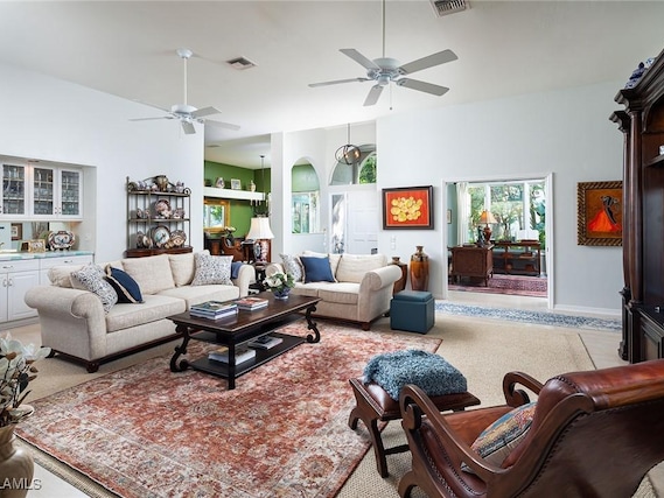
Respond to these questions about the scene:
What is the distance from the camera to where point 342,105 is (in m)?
5.98

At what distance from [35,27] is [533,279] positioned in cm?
927

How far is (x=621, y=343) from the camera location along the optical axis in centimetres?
364

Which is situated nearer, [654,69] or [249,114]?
[654,69]

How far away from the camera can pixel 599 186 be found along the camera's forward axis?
5.22 meters

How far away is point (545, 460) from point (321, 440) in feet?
4.96

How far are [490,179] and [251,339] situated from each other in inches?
181

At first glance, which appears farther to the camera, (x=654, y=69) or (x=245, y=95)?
(x=245, y=95)

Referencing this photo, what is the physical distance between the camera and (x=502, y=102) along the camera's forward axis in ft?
19.0

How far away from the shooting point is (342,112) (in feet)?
20.9

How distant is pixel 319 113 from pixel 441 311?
3753mm

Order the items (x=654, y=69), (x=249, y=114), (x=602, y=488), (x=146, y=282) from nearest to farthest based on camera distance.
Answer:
(x=602, y=488) → (x=654, y=69) → (x=146, y=282) → (x=249, y=114)

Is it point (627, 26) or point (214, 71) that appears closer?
point (627, 26)

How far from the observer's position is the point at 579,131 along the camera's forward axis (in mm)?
5339

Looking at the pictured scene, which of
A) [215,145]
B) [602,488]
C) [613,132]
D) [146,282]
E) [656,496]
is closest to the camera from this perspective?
[602,488]

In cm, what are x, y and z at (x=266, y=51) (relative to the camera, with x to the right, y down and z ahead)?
(-71, -215, 418)

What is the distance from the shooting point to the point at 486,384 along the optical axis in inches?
118

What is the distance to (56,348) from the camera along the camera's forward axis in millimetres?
3435

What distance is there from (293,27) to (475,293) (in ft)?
17.9

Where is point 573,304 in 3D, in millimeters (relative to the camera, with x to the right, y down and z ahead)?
(3473, 805, 5476)

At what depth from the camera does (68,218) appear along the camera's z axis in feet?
17.7

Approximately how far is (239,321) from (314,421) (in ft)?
3.52

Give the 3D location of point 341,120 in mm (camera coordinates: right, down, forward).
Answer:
(169, -2314, 6886)
